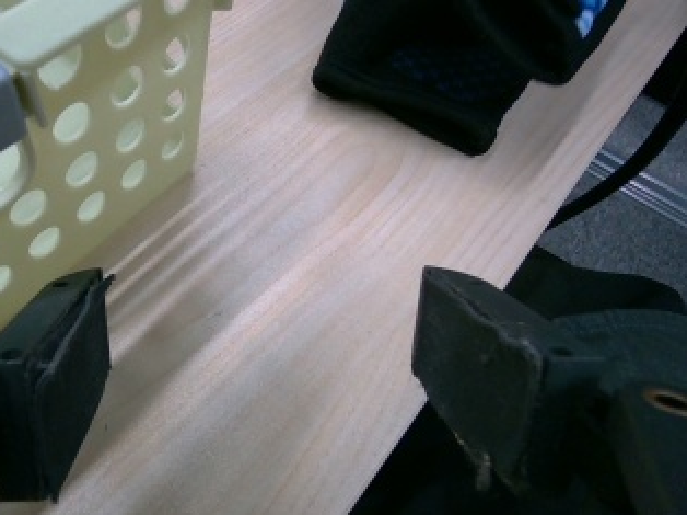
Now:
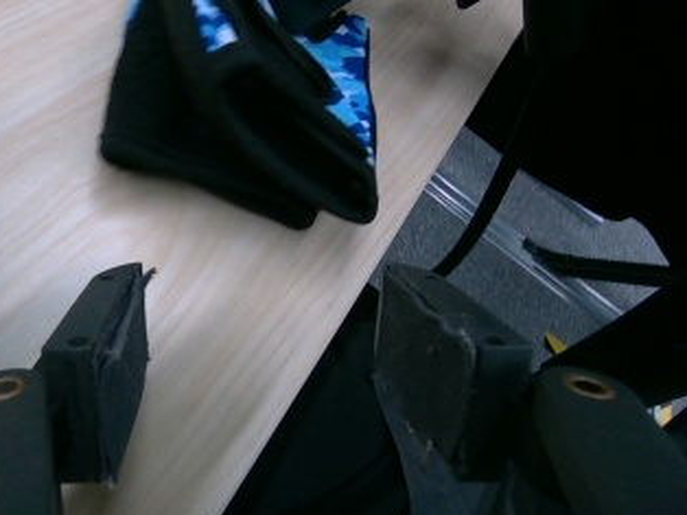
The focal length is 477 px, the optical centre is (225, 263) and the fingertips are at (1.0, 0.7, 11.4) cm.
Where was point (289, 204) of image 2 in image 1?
[467, 127]
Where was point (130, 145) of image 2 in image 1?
[335, 73]
